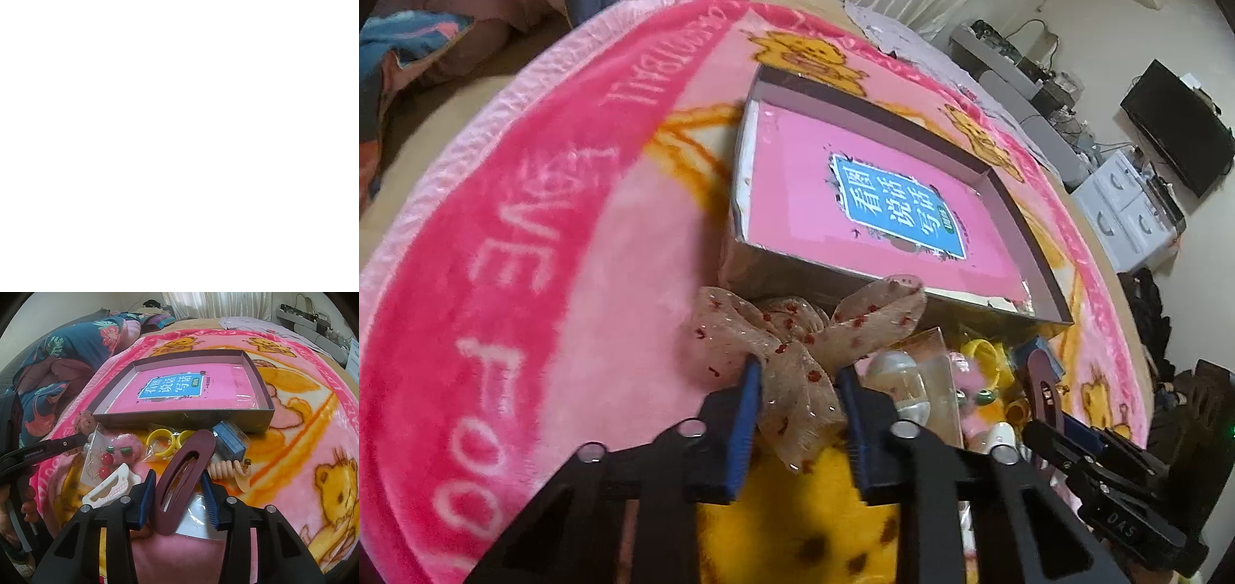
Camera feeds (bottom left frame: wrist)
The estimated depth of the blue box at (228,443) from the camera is 12.7 centimetres.
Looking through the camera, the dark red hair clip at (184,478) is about 11.3 centimetres away.
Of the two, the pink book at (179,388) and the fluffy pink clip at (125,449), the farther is the pink book.
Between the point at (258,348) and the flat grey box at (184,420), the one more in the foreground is the flat grey box at (184,420).
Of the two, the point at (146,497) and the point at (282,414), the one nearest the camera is the point at (146,497).
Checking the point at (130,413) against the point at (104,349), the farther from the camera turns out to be the point at (104,349).
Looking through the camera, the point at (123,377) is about 31.3 centimetres away.
